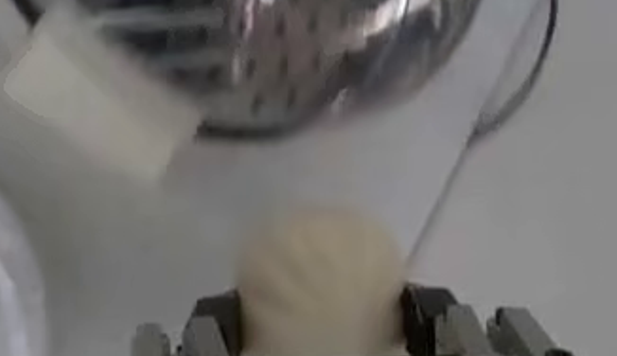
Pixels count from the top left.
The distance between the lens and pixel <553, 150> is 0.597m.
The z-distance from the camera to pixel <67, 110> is 0.286m.
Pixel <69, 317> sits 0.467m from the camera.
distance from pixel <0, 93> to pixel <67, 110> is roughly 0.196m
